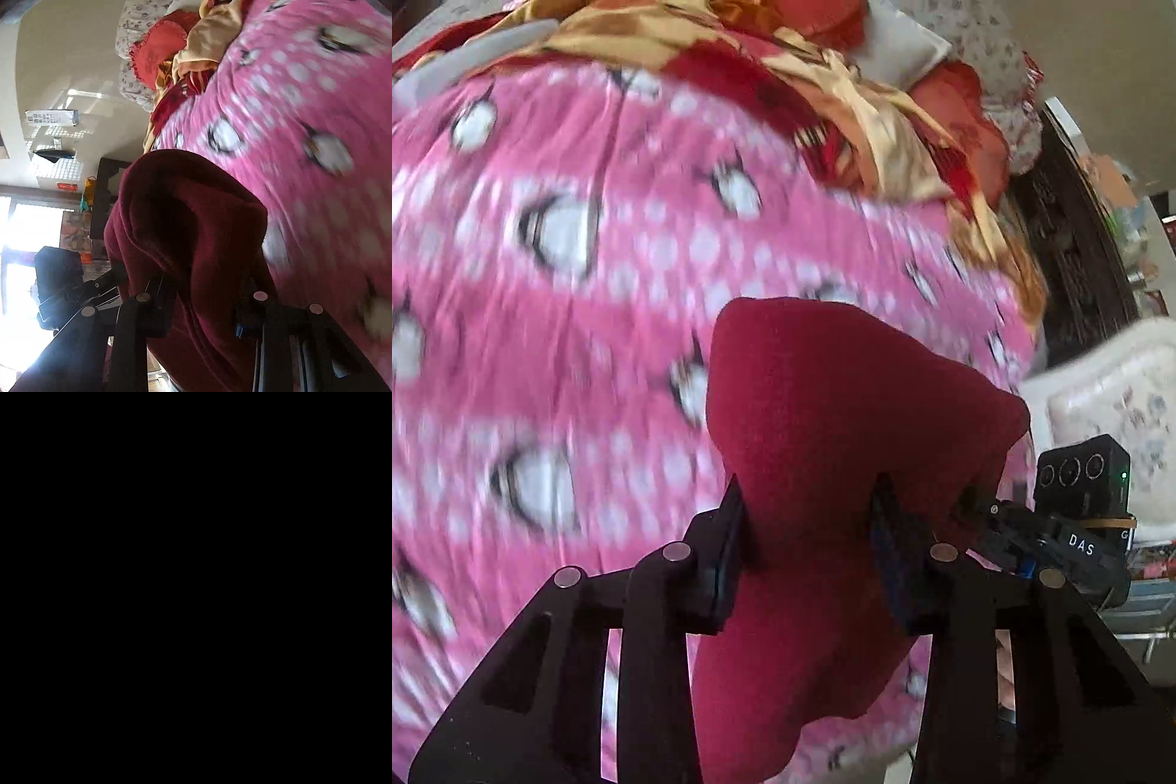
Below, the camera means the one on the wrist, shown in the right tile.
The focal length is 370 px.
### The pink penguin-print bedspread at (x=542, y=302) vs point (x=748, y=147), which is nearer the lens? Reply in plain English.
The nearer to the camera, of the pink penguin-print bedspread at (x=542, y=302) and point (x=748, y=147), is the pink penguin-print bedspread at (x=542, y=302).

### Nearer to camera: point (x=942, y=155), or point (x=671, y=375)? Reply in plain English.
Between point (x=942, y=155) and point (x=671, y=375), the one more in the foreground is point (x=671, y=375).

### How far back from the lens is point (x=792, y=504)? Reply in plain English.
The scene depth at point (x=792, y=504) is 98 millimeters.

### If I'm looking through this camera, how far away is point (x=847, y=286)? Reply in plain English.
The estimated depth of point (x=847, y=286) from the camera is 254 millimeters.

